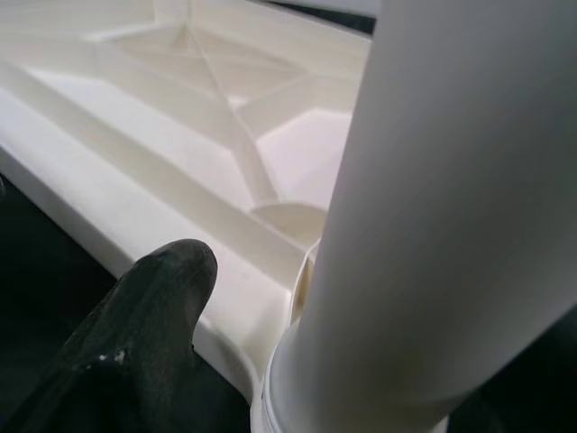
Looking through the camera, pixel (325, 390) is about 7 centimetres away.
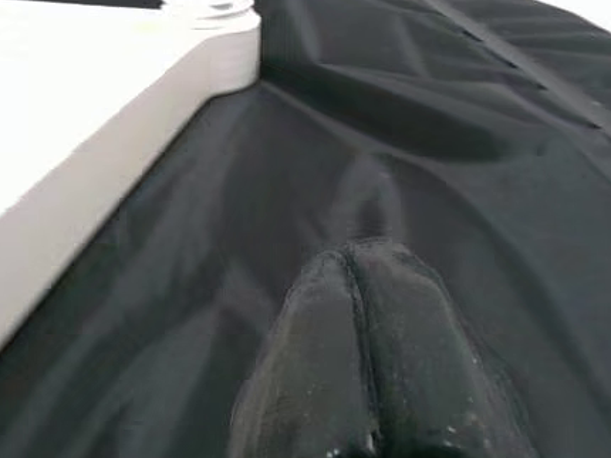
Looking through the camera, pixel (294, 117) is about 28 centimetres away.
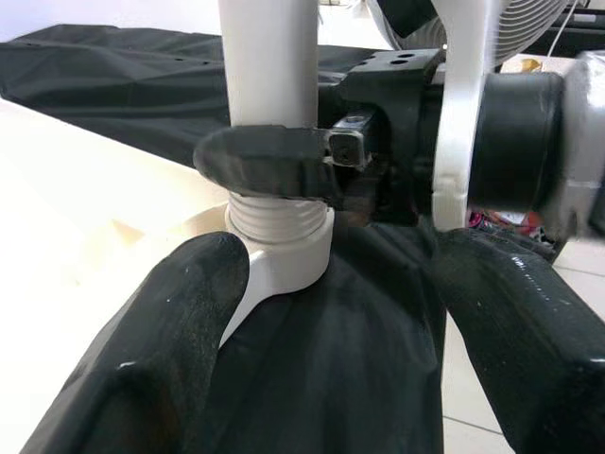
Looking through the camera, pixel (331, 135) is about 11 centimetres away.
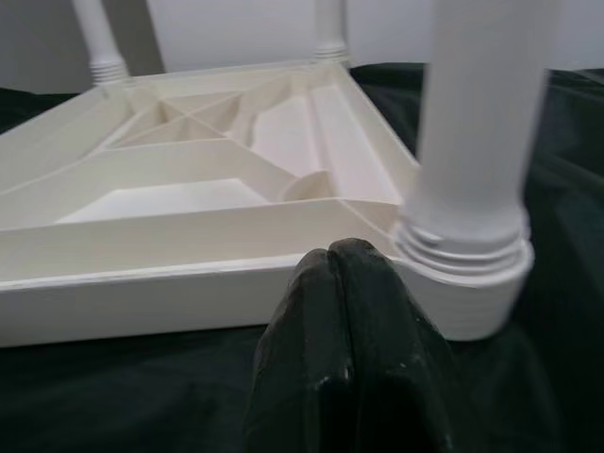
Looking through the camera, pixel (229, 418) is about 13 centimetres away.
